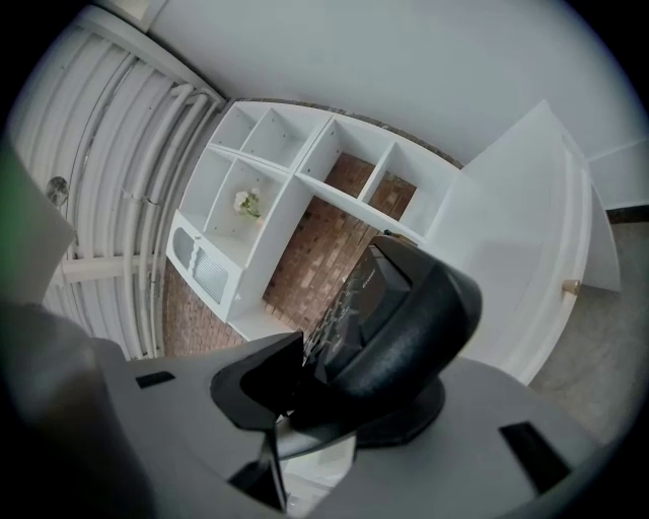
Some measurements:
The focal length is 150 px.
[request] Estimate how far from the lens pixel 313,269 is.
[reply] 82 centimetres
[request] Estimate how far from the lens pixel 414,225 is.
[reply] 62 centimetres
[request] Estimate how far from the lens pixel 353,196 is.
[reply] 70 centimetres
[request] Estimate how far from the lens pixel 436,198 is.
[reply] 57 centimetres
[request] Estimate how far from the lens pixel 225,216 is.
[reply] 67 centimetres
[request] Estimate how far from the lens pixel 305,134 is.
[reply] 65 centimetres
[request] How much is the distance from pixel 225,216 to pixel 313,269?
[reply] 53 centimetres
